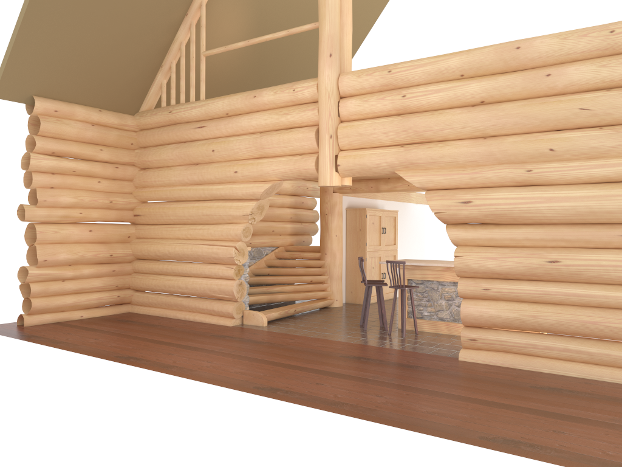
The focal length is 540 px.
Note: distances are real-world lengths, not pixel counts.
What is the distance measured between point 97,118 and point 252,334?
5.67m

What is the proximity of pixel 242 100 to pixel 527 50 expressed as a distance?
203 inches

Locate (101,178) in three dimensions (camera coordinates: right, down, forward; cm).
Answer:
(-445, -117, 1145)

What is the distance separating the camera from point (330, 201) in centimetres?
1302

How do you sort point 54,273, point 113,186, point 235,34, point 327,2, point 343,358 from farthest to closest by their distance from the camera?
point 235,34, point 113,186, point 54,273, point 327,2, point 343,358

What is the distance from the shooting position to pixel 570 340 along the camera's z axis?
7015 millimetres

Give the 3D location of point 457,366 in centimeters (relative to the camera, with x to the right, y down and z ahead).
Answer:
(201, 181, 736)

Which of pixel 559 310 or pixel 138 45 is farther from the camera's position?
pixel 138 45

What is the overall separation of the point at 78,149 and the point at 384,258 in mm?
7811

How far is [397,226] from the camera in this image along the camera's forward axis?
48.7 feet

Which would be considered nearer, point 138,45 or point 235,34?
point 138,45

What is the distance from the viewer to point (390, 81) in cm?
850

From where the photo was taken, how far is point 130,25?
1057 cm

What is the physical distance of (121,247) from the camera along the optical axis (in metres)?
11.8

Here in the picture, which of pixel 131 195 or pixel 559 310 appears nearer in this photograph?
pixel 559 310

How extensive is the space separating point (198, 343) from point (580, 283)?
18.7 feet

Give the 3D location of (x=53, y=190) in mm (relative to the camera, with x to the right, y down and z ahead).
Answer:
(-5060, -854, 10596)

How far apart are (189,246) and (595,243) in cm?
733

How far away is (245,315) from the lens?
10534mm

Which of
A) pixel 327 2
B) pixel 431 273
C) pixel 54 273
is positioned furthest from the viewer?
pixel 54 273

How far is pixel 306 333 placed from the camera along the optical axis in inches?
380

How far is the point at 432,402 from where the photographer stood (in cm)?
580

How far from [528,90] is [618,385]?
3948 millimetres
